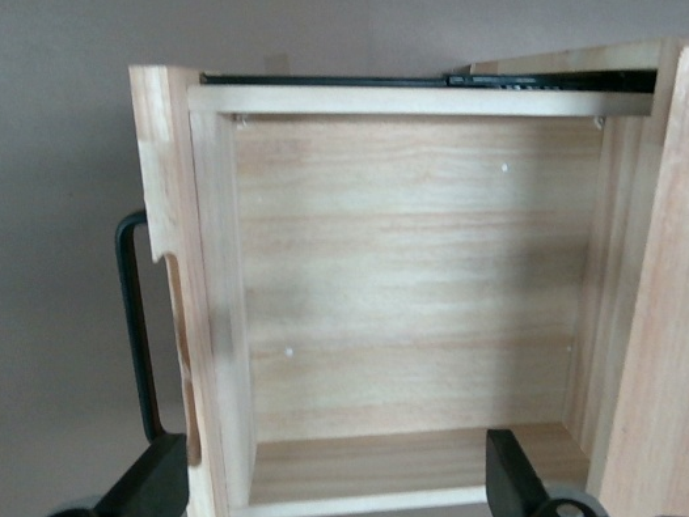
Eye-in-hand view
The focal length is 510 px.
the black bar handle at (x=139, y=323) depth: 319 millimeters
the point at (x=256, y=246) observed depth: 360 millimeters
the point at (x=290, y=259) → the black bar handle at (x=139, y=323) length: 106 millimeters
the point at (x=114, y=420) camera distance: 642 millimeters
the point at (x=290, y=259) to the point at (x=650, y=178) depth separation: 119 millimeters
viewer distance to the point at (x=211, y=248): 285 millimeters
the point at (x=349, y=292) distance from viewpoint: 377 millimeters
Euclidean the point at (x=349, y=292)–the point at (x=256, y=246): 75 millimeters
